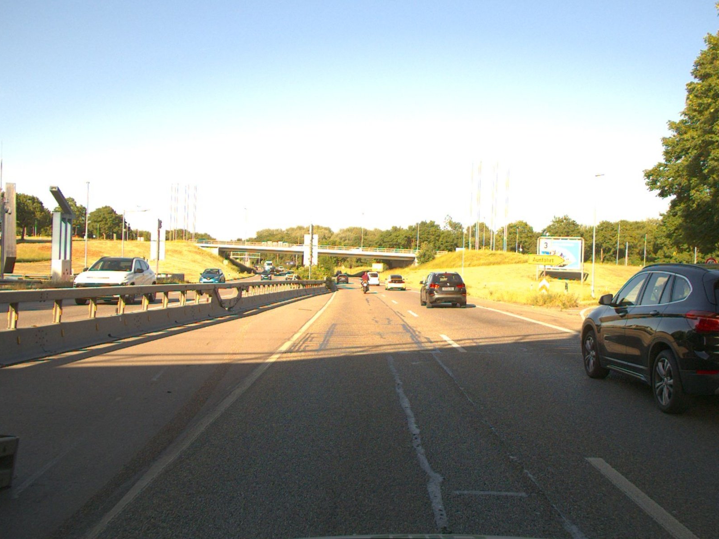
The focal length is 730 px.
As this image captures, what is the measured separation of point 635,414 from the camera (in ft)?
25.6

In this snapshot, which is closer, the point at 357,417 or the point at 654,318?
the point at 357,417

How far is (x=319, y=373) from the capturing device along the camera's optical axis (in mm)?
11056

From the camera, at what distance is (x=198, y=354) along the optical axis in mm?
12670

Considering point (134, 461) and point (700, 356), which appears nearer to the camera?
point (134, 461)

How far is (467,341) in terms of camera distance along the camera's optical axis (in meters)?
16.1

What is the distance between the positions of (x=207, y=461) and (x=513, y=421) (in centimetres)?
325

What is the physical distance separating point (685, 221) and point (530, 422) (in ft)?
140

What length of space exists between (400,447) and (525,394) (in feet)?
10.7

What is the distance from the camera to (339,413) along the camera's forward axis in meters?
7.87

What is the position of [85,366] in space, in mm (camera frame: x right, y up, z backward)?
(-3815, -1290, -10302)

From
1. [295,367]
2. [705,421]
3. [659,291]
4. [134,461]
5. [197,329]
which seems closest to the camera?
[134,461]

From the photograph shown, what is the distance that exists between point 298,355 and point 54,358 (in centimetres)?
414

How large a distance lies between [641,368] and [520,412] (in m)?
1.83

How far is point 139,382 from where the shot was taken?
946 centimetres

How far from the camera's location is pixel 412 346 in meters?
15.2

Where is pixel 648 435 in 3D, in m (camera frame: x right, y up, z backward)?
(2.78, -1.51, -6.86)

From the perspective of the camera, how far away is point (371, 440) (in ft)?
21.8

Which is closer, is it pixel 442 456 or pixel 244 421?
pixel 442 456

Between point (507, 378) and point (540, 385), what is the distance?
0.57 meters

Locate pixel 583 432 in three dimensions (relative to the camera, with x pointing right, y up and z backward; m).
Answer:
(2.15, -1.50, -6.89)

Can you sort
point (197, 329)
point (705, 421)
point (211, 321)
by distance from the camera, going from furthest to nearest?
point (211, 321), point (197, 329), point (705, 421)

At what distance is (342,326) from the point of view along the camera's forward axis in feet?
67.2
